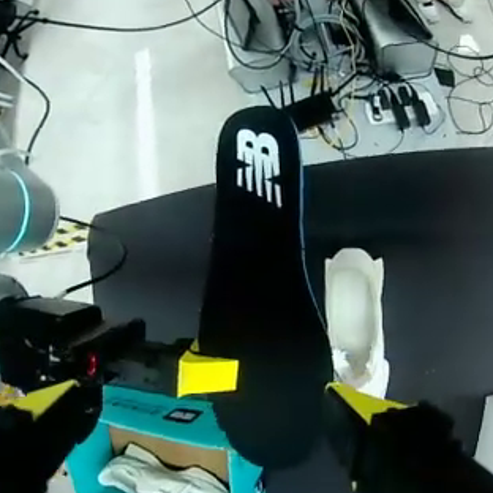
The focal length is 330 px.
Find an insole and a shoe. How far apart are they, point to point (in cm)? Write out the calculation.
Insole: pixel (259, 319), depth: about 20.7 cm
Shoe: pixel (188, 492), depth: about 56.1 cm
Difference in the image plane: about 41.1 cm
Depth difference = 56.1 - 20.7 = 35.4 cm
Distance = sqrt(difference in the image plane^2 + depth difference^2) = sqrt(41.1^2 + 35.4^2) = 54.2 cm
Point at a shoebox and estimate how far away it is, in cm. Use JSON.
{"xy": [176, 429], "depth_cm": 49.3}
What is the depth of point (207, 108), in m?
1.449
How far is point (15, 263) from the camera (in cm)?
224.5
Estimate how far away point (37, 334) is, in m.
0.207
